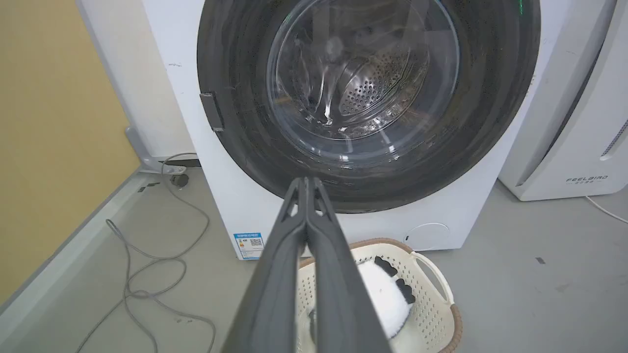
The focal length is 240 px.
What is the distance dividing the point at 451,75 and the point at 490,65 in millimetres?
59

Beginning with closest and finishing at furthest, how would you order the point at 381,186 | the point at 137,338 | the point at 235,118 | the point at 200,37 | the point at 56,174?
1. the point at 200,37
2. the point at 235,118
3. the point at 381,186
4. the point at 137,338
5. the point at 56,174

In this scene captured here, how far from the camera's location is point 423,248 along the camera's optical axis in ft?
2.078

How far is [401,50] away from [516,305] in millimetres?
635

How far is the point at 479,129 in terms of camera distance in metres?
0.384

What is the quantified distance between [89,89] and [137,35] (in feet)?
0.808

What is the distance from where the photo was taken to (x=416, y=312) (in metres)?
0.482

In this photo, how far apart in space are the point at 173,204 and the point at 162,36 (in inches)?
29.36

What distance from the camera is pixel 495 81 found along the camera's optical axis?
342 millimetres

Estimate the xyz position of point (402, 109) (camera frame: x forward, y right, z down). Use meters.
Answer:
(0.456, 0.174, -0.119)

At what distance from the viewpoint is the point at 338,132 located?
476mm

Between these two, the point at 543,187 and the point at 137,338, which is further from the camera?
the point at 543,187

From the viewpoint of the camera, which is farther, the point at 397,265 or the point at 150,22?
the point at 397,265

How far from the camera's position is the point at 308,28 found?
0.359 metres

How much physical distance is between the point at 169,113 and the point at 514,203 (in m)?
1.321

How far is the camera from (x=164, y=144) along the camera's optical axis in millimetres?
1046

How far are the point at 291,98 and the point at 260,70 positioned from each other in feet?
0.238

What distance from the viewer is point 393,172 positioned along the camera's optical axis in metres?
0.450

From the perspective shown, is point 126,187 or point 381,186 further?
point 126,187

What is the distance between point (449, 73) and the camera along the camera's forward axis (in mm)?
383

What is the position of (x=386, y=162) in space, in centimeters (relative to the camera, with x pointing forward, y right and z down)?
(46.0, 14.5, -1.7)

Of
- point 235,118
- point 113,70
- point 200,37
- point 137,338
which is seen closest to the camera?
point 200,37

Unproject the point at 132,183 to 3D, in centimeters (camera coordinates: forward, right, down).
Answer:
(101.3, -77.2, 5.1)
